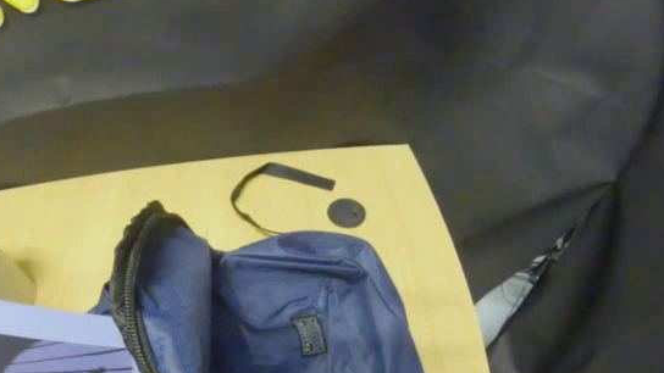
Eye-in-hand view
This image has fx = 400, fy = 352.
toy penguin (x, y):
Not visible
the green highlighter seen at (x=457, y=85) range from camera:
Green highlighter not visible
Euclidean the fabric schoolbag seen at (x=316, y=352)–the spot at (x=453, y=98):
44cm
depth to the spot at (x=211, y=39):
45cm
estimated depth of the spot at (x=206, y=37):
45cm
